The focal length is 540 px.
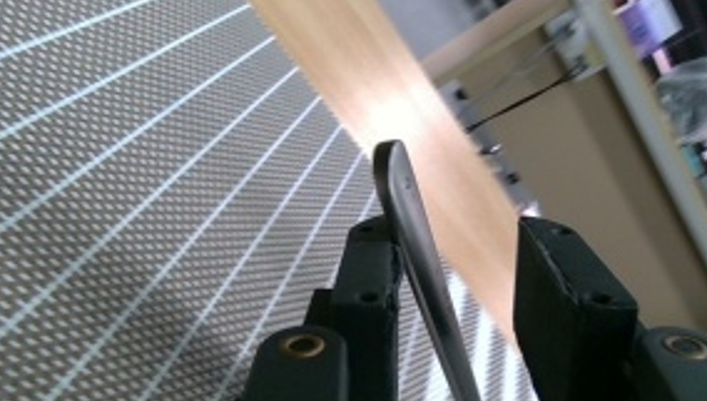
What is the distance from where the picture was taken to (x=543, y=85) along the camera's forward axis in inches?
55.58

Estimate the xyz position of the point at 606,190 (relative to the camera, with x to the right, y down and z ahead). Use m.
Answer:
(0.733, -0.030, 1.499)

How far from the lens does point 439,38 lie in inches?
108.25

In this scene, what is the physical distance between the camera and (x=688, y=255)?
4.916 ft

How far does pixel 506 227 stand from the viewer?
30.6 cm

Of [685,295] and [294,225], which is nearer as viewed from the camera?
[294,225]

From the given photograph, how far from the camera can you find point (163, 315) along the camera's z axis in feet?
0.385

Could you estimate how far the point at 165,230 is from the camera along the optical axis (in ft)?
0.418

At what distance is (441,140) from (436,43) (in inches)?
99.85

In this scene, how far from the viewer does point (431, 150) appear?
268 mm

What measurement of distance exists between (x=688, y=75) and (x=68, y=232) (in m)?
1.687

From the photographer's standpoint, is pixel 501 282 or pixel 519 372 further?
pixel 501 282

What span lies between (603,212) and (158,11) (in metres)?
1.590

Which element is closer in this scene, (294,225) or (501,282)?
(294,225)

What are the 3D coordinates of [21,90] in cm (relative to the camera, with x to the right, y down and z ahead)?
(-6.6, -2.2, 11.8)

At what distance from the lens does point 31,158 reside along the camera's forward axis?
0.112 m

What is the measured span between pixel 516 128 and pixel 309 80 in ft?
4.573

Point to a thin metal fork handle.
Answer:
(416, 242)
